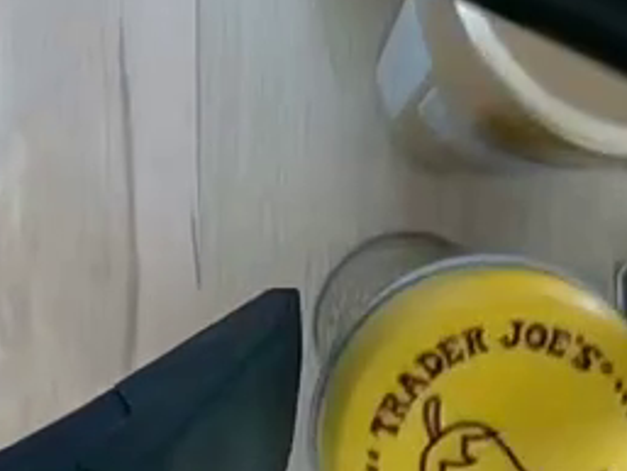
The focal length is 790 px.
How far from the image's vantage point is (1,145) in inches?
9.95

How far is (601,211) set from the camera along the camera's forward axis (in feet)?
0.682

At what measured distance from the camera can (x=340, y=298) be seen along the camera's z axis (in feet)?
0.690

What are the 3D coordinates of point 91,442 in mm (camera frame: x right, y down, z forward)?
(-18, 17, 68)

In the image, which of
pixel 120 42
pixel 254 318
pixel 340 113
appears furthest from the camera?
pixel 120 42

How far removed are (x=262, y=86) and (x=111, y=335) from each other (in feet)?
0.317

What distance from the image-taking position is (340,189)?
209 millimetres

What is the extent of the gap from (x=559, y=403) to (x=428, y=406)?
1.7cm

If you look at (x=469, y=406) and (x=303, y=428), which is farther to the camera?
(x=303, y=428)

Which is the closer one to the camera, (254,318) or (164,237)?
(254,318)

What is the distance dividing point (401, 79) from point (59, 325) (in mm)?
130

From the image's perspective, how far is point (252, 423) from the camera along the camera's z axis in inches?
3.39

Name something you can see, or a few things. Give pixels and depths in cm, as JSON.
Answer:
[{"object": "yellow-lidded jar", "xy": [494, 435], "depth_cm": 9.7}]

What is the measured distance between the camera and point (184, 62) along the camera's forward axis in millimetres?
252

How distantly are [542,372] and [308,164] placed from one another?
122mm

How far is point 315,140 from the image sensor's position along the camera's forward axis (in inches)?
8.22

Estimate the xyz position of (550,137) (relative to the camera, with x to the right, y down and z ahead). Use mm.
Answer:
(32, -13, 104)

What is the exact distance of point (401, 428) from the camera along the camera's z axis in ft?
0.318
